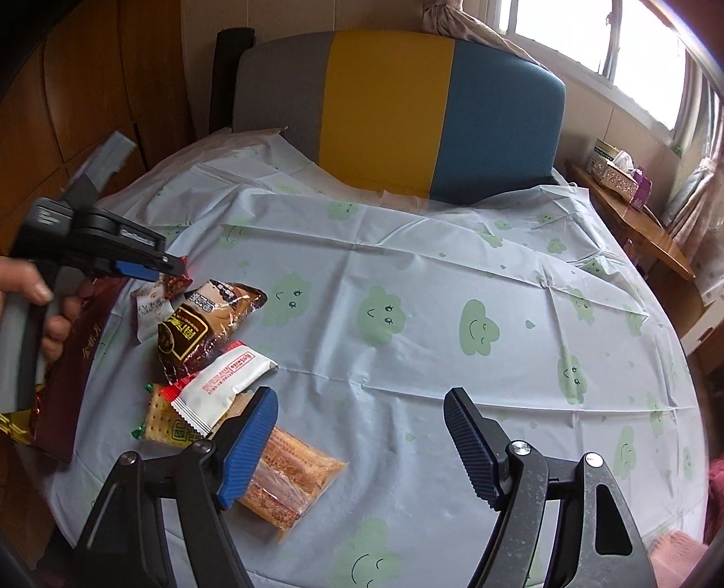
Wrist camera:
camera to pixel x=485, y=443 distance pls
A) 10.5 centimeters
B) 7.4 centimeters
B
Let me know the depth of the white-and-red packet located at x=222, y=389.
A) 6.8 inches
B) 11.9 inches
A
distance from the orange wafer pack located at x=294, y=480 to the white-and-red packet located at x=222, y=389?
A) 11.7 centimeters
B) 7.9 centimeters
B
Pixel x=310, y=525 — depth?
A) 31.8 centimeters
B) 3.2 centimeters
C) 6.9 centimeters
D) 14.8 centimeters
D
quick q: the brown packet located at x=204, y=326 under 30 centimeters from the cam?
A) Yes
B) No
A
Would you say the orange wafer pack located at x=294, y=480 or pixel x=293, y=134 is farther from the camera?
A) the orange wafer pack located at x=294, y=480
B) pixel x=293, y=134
B
